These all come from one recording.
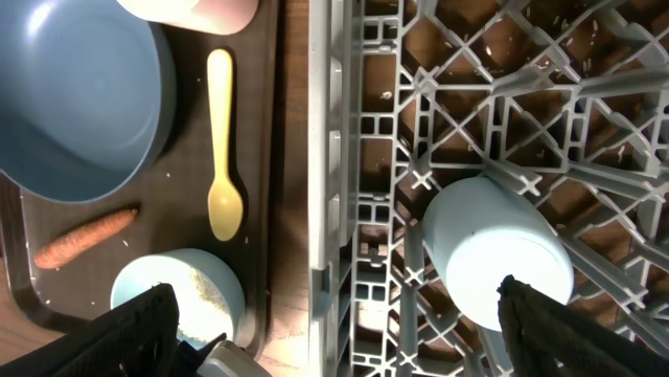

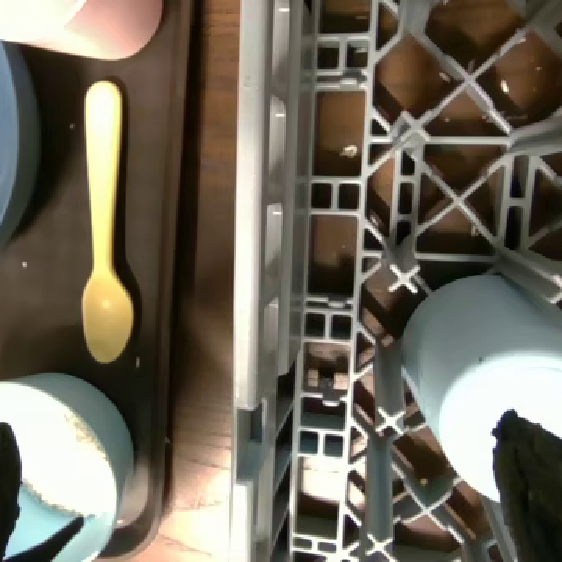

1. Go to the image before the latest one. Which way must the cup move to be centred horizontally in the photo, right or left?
left
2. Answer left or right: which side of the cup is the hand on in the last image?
left
